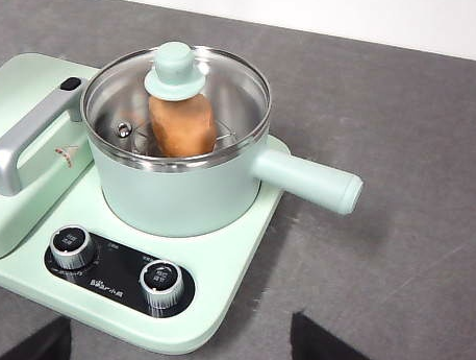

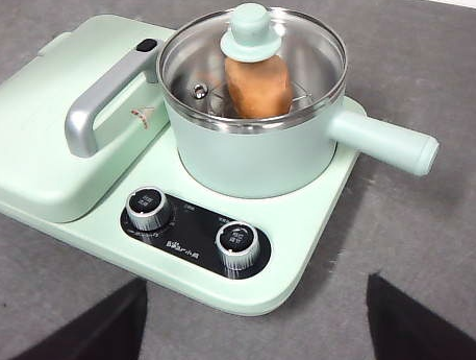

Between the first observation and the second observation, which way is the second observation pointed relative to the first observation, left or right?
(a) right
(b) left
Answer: (b)
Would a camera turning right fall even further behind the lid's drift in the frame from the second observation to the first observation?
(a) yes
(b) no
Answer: (a)
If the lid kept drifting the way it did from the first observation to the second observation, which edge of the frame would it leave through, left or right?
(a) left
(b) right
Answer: (b)
